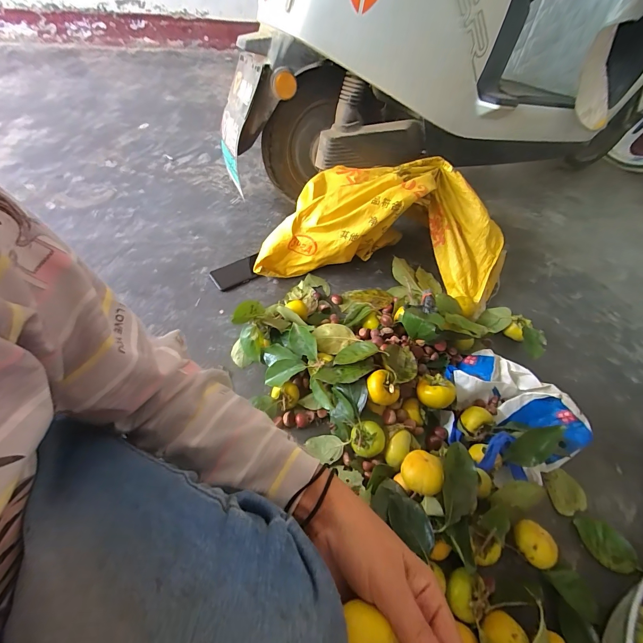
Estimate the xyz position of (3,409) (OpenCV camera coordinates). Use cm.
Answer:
(-17.7, 4.9, 17.9)

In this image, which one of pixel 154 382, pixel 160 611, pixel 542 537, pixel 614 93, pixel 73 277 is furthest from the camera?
pixel 614 93

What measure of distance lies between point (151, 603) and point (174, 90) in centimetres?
222.2

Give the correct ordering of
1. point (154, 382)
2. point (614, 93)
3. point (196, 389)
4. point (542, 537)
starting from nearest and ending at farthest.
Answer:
point (154, 382)
point (196, 389)
point (542, 537)
point (614, 93)

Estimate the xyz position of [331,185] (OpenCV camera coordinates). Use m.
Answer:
(0.028, -0.369, 0.871)

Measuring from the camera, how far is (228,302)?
84.6 cm

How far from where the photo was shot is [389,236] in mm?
972

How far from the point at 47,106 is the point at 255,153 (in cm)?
106.2

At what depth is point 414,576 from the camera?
0.713 ft

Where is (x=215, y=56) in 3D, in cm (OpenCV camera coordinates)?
(-71.6, -178.8, 217.2)

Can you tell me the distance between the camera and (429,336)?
0.651 m

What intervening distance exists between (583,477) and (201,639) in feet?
2.658

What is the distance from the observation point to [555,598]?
0.510 m

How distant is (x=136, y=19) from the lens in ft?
6.488

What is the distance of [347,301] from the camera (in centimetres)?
87.2

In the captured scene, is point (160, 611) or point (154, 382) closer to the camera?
point (160, 611)

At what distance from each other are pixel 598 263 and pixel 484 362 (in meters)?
0.765

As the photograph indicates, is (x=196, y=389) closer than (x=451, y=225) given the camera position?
Yes

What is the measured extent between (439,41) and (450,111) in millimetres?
212

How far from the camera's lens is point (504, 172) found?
1.333m

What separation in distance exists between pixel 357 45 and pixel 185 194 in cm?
71.2

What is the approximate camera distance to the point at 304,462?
27.6cm

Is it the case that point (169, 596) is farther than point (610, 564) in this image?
No
